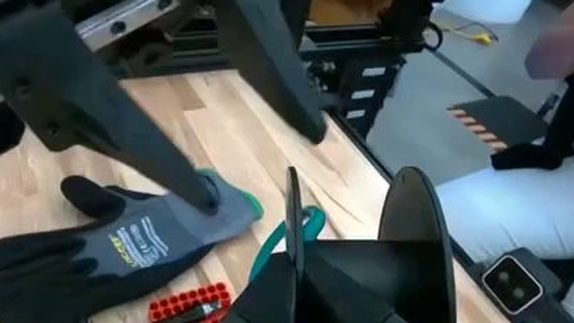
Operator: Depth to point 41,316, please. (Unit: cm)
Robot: About 30.3 centimetres from the camera.
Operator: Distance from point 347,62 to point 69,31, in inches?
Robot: Close to 25.3 inches.
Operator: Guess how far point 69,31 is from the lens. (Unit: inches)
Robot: Roughly 5.3 inches from the viewpoint.
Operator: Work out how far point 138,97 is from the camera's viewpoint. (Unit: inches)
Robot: It's 21.4 inches away.
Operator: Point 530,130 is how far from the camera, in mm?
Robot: 2256 millimetres, roughly.
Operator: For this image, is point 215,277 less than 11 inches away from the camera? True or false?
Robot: False
